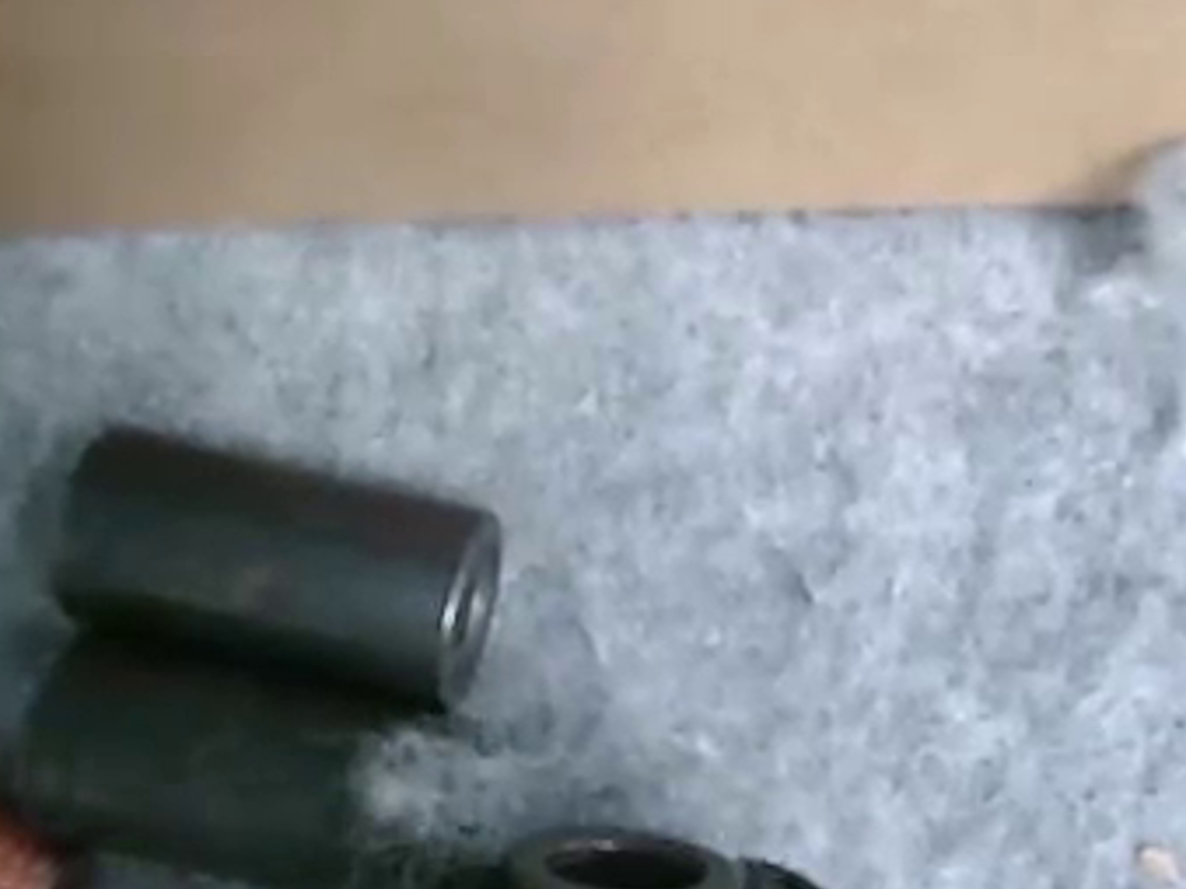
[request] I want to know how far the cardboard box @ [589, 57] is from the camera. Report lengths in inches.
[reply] 5 inches
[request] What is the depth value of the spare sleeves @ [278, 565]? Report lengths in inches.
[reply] 5 inches
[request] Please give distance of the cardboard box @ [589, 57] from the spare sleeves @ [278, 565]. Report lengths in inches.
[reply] 2 inches
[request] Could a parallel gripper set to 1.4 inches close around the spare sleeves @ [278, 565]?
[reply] yes
